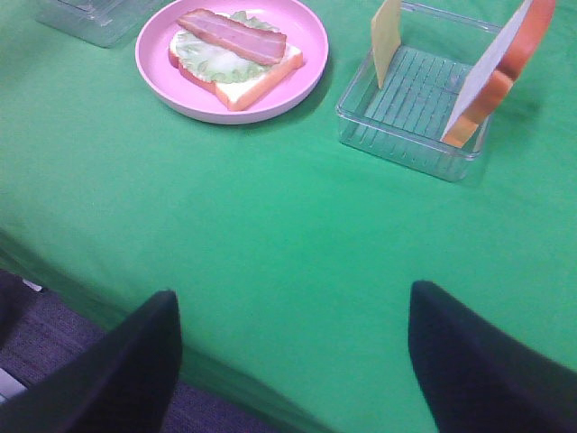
Does the sandwich measure narrower than 0.09 m? Return a boolean.
false
From the plate near x=303, y=29, in which camera directions and by how much does the bacon near x=259, y=45 lie? Left/right, up/down, forward/back please.
left by 0.049 m, down by 0.034 m, back by 0.046 m
